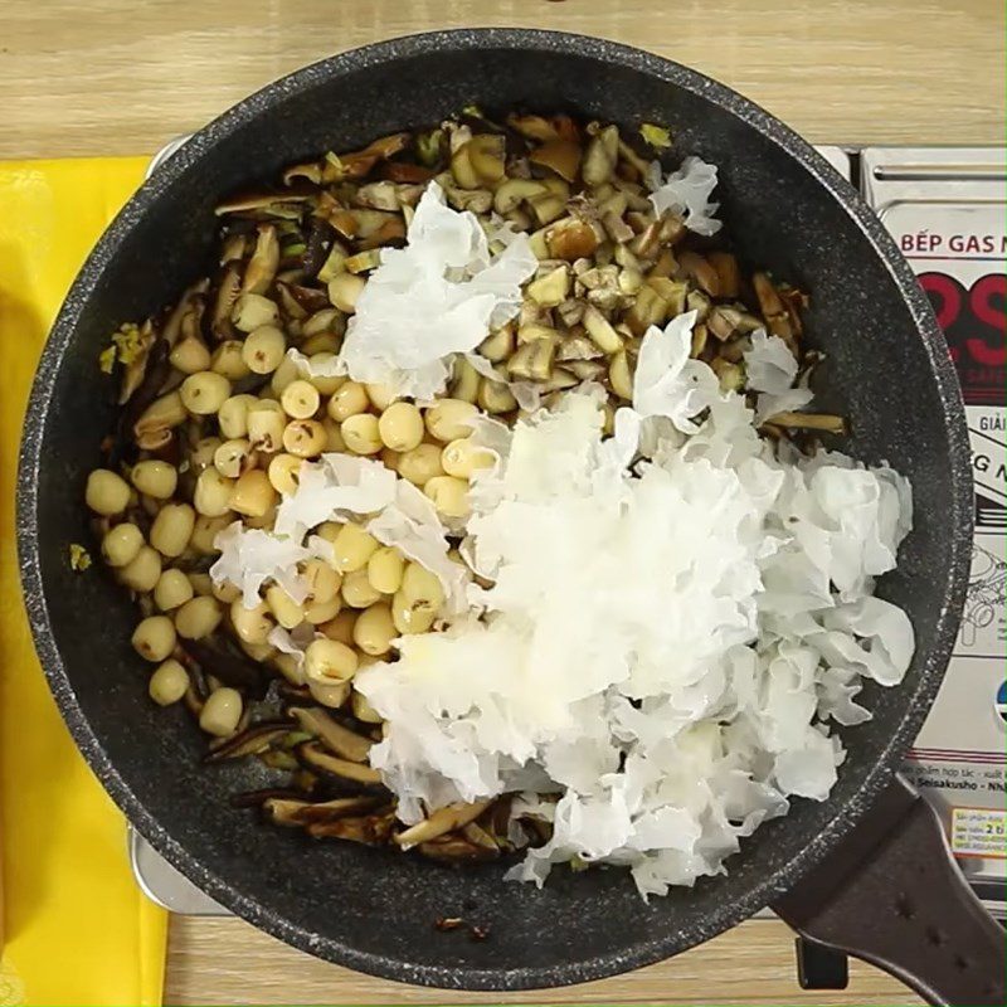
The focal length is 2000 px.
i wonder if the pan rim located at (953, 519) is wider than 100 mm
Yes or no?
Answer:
Yes
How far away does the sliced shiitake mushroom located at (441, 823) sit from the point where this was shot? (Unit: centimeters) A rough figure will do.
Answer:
61 cm
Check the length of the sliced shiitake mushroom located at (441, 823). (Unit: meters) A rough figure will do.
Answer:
0.03 m
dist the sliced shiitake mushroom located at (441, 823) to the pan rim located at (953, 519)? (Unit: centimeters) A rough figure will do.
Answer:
18 cm
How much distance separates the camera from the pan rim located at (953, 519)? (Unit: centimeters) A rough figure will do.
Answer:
57 cm
